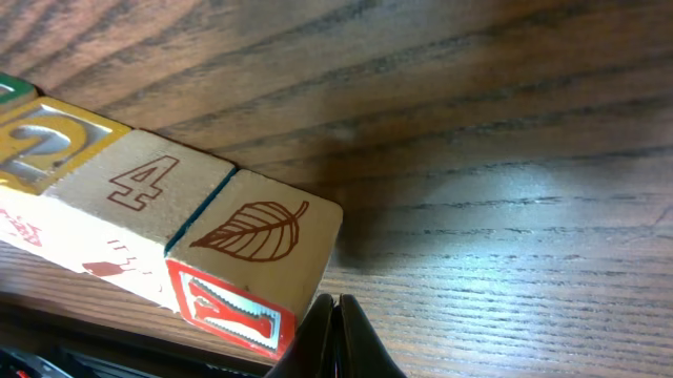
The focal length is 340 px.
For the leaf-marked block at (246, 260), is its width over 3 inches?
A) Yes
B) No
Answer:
B) No
